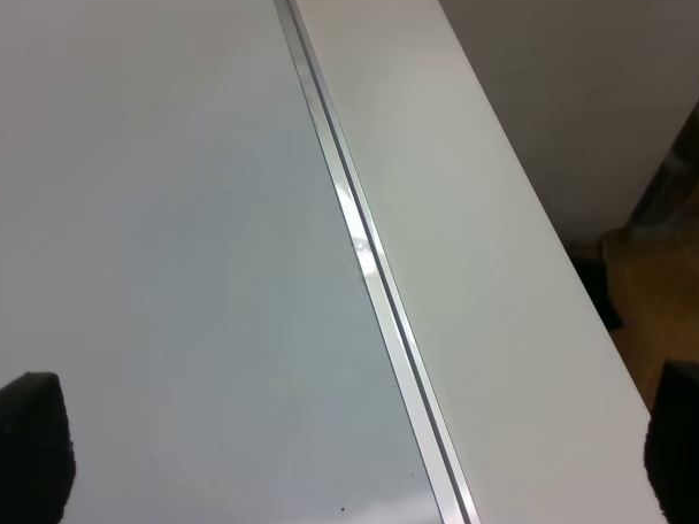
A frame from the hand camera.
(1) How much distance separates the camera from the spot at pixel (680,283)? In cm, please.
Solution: 132.9 centimeters.
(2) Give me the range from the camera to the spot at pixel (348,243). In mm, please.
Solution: 444 millimeters.
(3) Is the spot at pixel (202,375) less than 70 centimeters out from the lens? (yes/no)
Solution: Yes.
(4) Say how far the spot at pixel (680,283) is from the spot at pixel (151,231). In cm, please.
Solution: 116.3 centimeters.
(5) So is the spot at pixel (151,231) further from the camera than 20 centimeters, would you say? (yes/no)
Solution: Yes.
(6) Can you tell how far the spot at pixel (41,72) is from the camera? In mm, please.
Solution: 532 millimeters.
